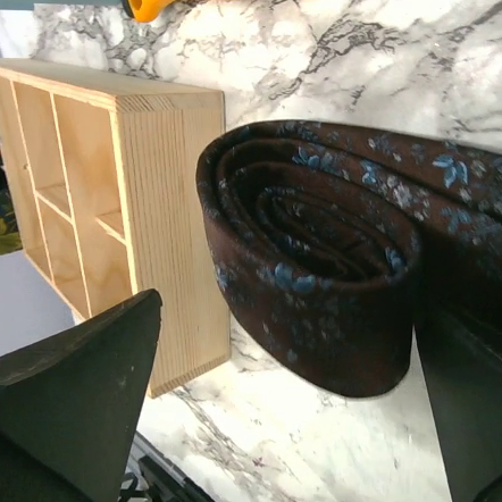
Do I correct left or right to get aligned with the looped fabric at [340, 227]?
right
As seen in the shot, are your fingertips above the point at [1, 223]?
no
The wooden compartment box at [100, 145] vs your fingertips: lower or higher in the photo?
higher
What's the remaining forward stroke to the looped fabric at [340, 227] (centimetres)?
2.3
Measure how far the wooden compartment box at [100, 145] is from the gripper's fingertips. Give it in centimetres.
17.2
